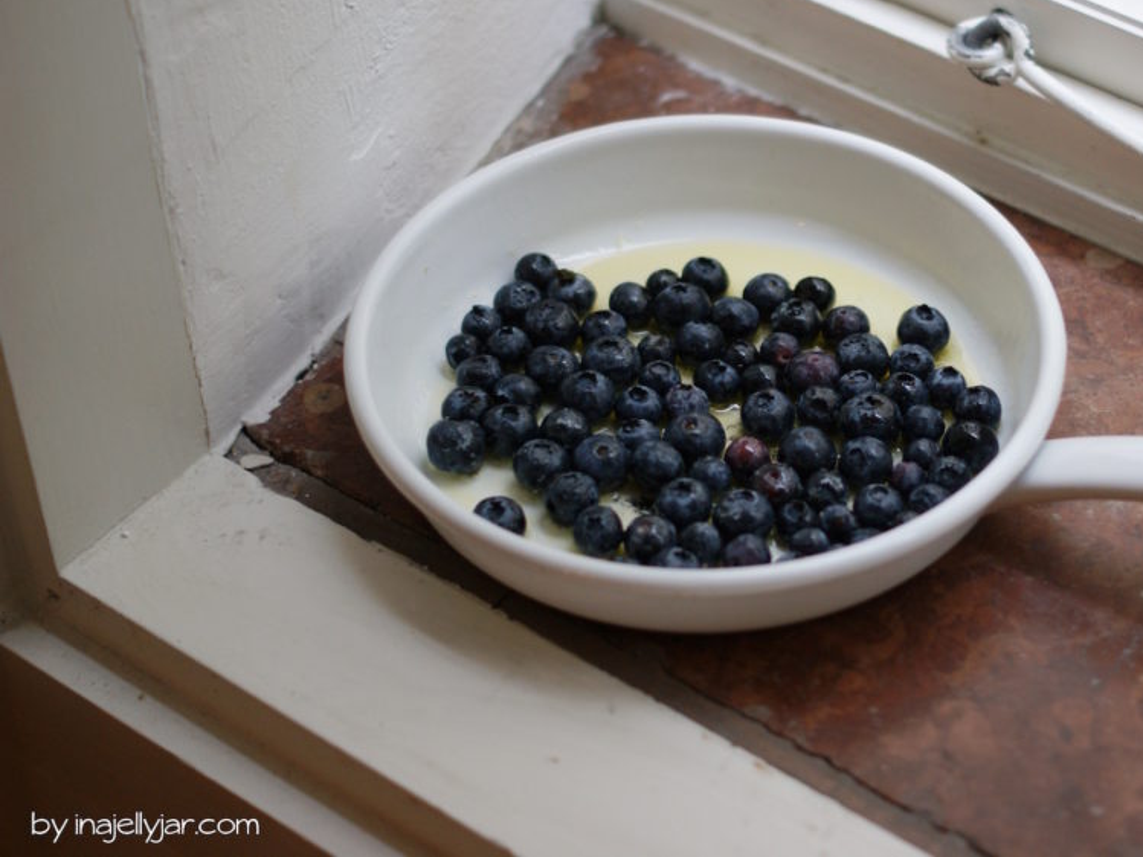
how wide the rim of ceramic dish is?
A: 9 cm B: 19 cm C: 4 cm
B
How far away from the viewer does the rim of ceramic dish sit?
A: 64 cm B: 105 cm
A
Estimate the actual length of the pile of blueberry.
A: 16 cm B: 31 cm
A
